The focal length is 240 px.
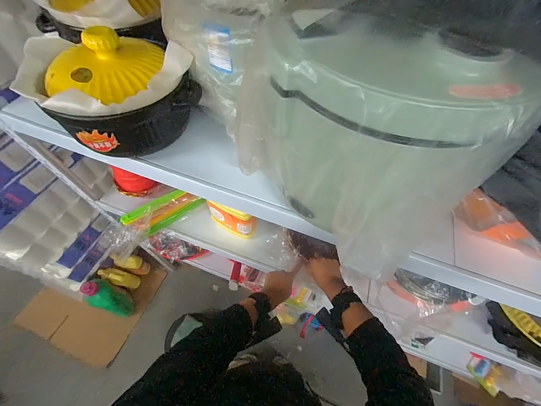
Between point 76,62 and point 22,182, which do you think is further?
point 22,182

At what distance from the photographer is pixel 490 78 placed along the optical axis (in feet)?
0.568

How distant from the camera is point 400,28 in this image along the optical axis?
19.0cm

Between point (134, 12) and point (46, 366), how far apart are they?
155.1 cm

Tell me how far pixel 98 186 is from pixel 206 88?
103.2cm

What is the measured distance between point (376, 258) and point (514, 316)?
56.8 cm

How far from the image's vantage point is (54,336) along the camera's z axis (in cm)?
118.2

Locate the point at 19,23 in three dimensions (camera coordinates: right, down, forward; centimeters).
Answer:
(-71.4, -50.9, 67.1)

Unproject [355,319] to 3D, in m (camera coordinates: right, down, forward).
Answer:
(0.157, 0.216, 0.440)

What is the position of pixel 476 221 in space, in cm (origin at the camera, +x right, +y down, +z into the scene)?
(31.4, 2.8, 36.1)

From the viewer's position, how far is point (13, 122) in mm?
501

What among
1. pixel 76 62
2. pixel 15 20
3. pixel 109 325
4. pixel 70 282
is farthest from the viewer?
pixel 109 325

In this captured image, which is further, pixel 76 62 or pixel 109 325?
pixel 109 325

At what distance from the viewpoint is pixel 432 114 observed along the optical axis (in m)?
0.168

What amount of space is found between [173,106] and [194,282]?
51.54 inches

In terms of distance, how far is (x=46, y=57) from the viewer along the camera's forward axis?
1.217 feet

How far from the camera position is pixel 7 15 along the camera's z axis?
634 mm

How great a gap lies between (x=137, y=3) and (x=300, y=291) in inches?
38.85

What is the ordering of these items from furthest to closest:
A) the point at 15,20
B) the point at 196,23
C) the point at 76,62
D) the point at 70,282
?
the point at 70,282, the point at 15,20, the point at 76,62, the point at 196,23

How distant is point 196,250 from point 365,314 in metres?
0.794

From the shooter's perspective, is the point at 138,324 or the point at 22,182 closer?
the point at 22,182

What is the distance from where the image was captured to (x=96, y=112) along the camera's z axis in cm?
31.1

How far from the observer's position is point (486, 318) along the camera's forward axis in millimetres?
659
